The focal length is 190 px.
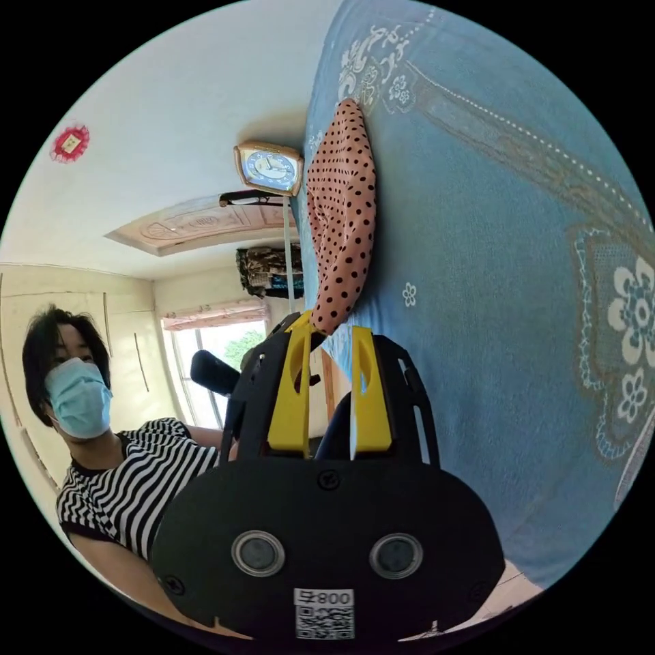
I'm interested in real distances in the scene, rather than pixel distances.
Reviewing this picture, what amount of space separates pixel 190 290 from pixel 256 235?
2125 millimetres

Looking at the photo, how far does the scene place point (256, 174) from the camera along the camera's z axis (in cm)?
98.2

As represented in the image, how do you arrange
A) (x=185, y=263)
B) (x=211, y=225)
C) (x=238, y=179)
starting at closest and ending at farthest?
(x=238, y=179), (x=211, y=225), (x=185, y=263)

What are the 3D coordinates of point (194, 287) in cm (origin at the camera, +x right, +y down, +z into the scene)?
(-280.4, -95.4, 329.6)

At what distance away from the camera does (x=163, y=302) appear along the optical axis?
10.427 ft

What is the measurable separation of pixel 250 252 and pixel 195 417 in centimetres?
442.0

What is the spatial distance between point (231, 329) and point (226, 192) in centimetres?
313.4

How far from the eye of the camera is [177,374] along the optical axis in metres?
3.692

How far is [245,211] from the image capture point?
1.745 metres

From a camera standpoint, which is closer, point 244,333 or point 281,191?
point 281,191

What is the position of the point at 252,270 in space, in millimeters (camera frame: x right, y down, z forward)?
(-1190, -974, 2712)

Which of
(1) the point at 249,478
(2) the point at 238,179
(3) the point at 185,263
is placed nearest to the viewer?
(1) the point at 249,478

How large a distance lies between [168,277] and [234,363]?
241.3cm

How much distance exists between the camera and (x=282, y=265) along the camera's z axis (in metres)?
2.698

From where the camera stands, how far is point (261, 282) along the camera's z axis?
112.16 inches

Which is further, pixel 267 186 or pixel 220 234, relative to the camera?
pixel 220 234

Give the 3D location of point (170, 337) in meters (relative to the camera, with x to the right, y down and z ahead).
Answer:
(-3.662, 0.079, 3.501)

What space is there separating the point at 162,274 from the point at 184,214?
2.471 meters

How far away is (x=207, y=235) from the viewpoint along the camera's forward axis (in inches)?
83.59

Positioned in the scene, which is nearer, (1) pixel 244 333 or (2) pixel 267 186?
(2) pixel 267 186

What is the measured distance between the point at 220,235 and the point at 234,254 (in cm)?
66.5

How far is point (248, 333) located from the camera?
393.0cm

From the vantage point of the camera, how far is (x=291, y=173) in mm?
953
